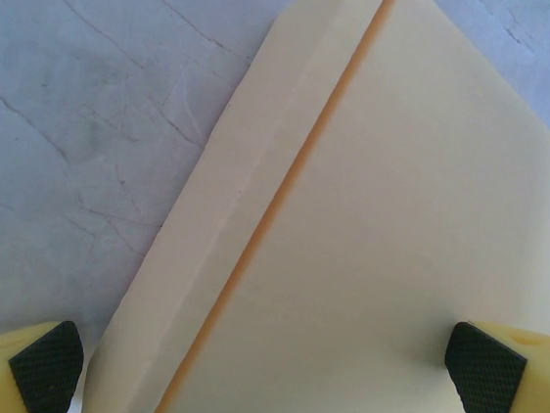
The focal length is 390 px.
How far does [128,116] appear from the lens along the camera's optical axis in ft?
0.290

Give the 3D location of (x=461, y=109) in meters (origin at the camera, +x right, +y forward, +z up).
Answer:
(0.040, 0.083, 0.021)

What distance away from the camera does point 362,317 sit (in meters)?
0.082

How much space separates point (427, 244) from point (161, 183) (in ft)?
0.210

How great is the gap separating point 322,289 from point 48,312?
6.7 centimetres

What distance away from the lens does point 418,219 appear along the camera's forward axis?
0.274ft

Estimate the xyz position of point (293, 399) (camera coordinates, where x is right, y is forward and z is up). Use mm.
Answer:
(4, 80, -40)

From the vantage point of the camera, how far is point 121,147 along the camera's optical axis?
0.089 metres

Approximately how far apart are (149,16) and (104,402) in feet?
0.268

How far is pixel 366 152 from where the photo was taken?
0.074 meters

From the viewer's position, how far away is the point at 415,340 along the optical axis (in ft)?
0.297

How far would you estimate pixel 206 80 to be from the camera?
0.093 meters

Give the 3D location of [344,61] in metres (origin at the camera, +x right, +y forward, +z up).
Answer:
(0.012, 0.067, 0.026)

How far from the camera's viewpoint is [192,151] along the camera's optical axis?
96mm

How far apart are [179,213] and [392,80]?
2.06 inches

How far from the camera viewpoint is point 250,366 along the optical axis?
0.073 meters

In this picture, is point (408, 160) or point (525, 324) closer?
point (408, 160)

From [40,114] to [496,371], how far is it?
0.357 ft

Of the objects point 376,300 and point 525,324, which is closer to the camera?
point 376,300

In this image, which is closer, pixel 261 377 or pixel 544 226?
pixel 261 377

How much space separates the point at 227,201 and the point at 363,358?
4.7 centimetres
